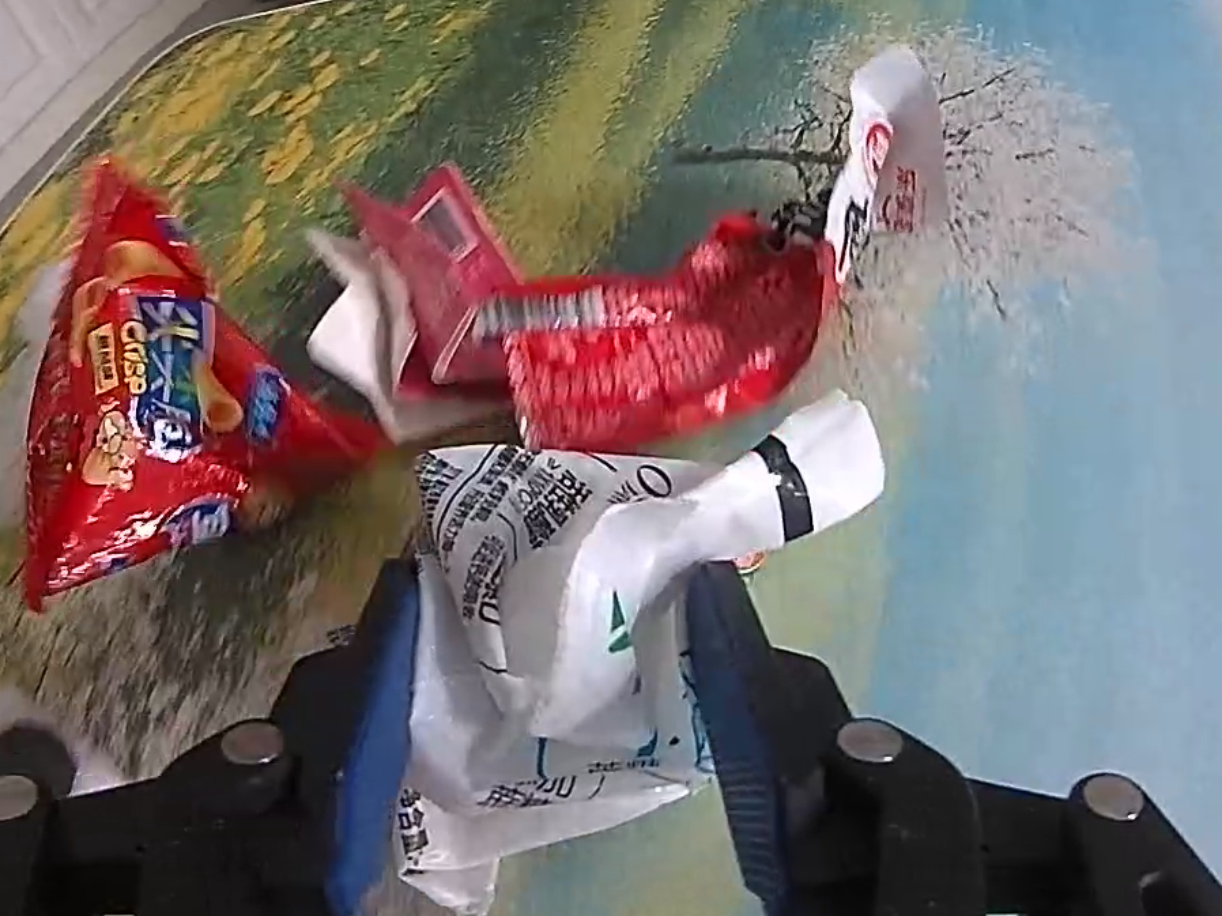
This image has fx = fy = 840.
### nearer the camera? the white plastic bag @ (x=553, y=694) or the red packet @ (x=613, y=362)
white plastic bag

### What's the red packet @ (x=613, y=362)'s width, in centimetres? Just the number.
3

